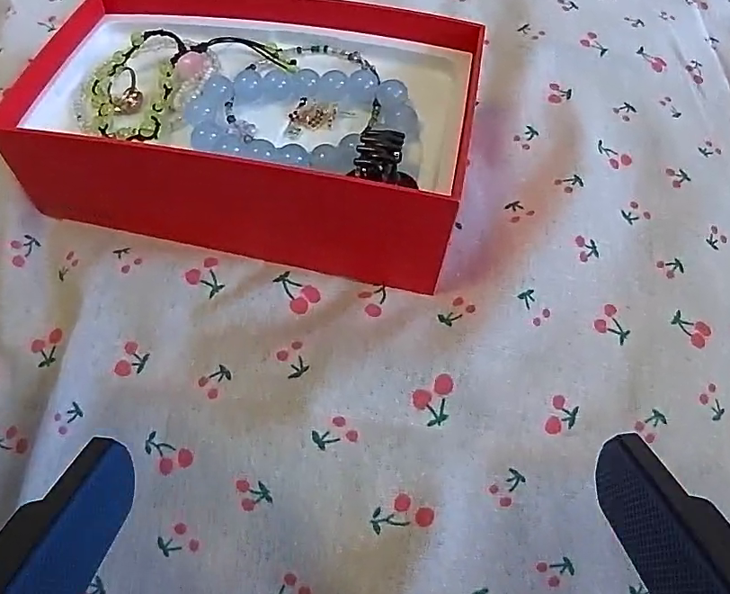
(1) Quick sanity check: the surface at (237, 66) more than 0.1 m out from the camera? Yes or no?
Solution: yes
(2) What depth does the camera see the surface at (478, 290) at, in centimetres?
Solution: Estimated at 20 cm.
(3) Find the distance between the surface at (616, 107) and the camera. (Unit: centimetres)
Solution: 24 cm, roughly.
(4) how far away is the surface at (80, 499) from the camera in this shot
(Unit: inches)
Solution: About 3 in from the camera.
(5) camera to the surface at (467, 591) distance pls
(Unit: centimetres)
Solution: It's 15 cm away.
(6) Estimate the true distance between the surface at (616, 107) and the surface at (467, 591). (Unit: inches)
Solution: About 9 in, straight-line.
